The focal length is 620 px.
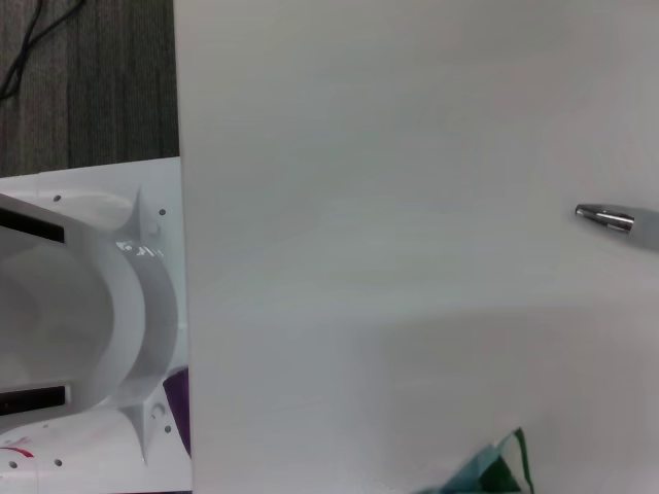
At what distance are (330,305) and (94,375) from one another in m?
0.49

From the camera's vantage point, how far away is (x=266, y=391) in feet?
0.68

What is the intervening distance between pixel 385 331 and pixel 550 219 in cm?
6.4

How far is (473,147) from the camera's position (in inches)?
8.21

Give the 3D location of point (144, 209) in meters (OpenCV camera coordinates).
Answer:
(-0.241, -0.049, 0.788)

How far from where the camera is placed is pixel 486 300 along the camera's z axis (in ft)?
0.66

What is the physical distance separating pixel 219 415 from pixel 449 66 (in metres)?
0.14

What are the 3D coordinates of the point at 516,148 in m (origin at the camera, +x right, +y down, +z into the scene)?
(0.059, -0.033, 0.207)

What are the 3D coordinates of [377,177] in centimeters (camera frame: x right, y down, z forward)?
(1.4, -2.4, 21.2)

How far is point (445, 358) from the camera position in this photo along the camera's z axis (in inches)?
7.86

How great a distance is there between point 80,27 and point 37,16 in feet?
0.32

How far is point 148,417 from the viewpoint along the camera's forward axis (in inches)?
28.32

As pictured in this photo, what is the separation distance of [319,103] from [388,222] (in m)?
0.05

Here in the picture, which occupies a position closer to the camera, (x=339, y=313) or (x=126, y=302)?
(x=339, y=313)

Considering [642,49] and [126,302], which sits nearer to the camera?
[642,49]

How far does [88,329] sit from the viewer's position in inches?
25.00

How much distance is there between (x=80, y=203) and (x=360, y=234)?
26.72 inches

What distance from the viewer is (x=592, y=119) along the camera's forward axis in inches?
8.06

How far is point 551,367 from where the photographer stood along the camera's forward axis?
0.19m

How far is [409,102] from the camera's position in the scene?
214 millimetres
